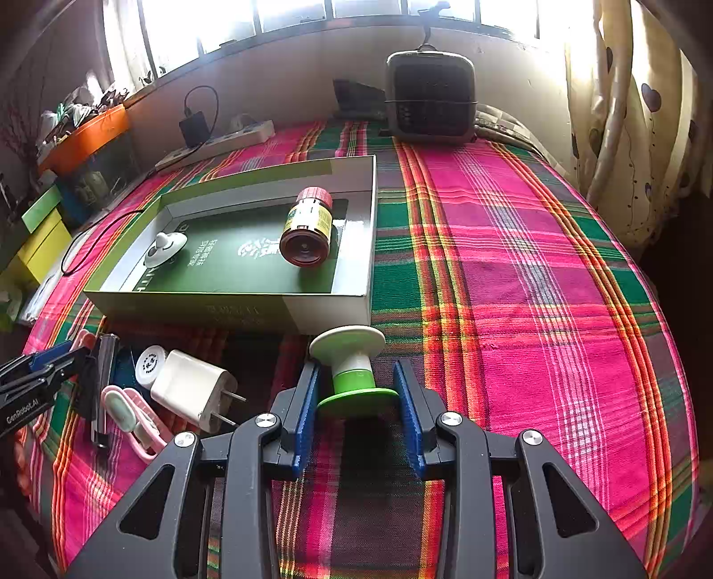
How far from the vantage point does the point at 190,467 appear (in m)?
0.05

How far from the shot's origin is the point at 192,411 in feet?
0.34

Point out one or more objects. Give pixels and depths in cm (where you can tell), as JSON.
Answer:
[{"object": "curtain", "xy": [624, 133]}, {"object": "box", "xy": [329, 311], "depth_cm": 12.6}]

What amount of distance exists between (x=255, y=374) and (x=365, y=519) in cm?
9.1

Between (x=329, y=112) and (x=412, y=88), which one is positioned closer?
(x=412, y=88)

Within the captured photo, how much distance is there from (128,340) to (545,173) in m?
0.47

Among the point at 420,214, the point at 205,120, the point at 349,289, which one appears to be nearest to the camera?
the point at 349,289

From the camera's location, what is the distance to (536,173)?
0.26 metres

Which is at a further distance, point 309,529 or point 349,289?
point 349,289

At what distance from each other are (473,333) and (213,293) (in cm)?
13.6

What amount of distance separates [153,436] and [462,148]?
0.42 meters

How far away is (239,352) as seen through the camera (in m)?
0.14

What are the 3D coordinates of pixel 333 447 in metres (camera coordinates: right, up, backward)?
(-0.010, -0.066, -0.109)

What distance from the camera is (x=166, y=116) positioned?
1.358ft

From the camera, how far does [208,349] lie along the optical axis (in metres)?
0.15

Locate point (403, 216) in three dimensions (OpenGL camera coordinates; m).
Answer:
(0.039, 0.066, -0.208)

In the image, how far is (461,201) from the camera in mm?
217

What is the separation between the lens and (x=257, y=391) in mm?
129
